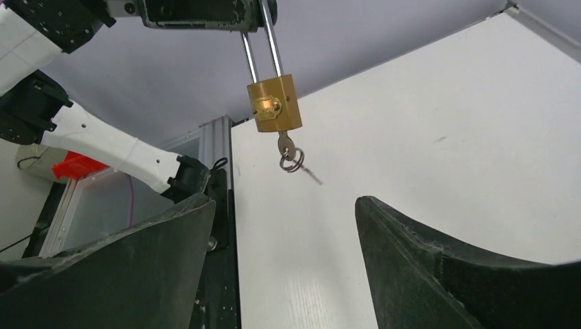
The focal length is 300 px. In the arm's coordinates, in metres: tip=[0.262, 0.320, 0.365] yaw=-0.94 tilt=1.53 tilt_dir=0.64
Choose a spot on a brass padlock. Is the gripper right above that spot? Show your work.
Brass padlock: pixel (271, 92)
Spot straight below the gripper: (378, 321)
Offset right in the image ≈ 0.010 m, ignoring height (the point only appears left of the landing spot because of the viewpoint)
Offset up in the image ≈ 0.035 m
Image right, in the arm's axes = (cos(yaw), sin(yaw)) = (cos(-0.94), sin(-0.94)) = (0.590, -0.808)
Image up, in the arm's axes = (-sin(yaw), cos(yaw)) = (0.808, 0.590)
Move = offset right × image right + offset up × image up = 0.010 × (0.590, -0.808) + 0.035 × (0.808, 0.590) = (0.034, 0.013) m
Goal = tip + move = (0.262, 0.320) + (0.034, 0.013) = (0.296, 0.333) m
Distance to move = √(0.034² + 0.013²) = 0.036 m
Lined up (within 0.02 m)? 0.036 ≥ 0.02, so no
